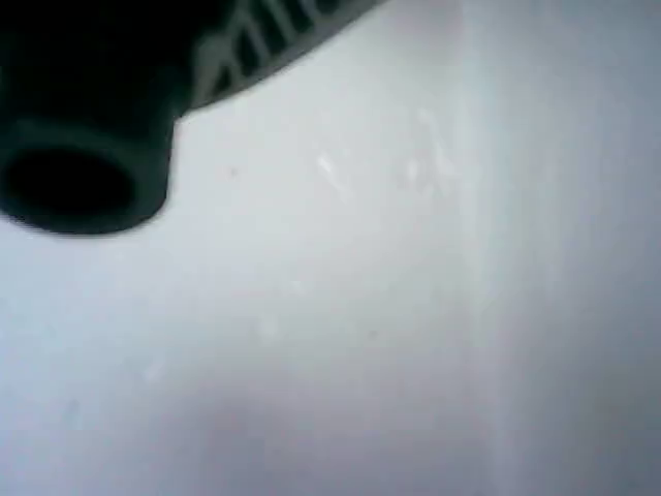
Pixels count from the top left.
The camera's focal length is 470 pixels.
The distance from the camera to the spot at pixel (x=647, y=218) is 20.8 cm.
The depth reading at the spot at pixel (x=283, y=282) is 21.4 cm.
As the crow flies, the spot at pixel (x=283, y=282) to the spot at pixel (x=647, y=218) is 16.4 cm.
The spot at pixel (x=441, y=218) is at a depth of 20.8 cm.
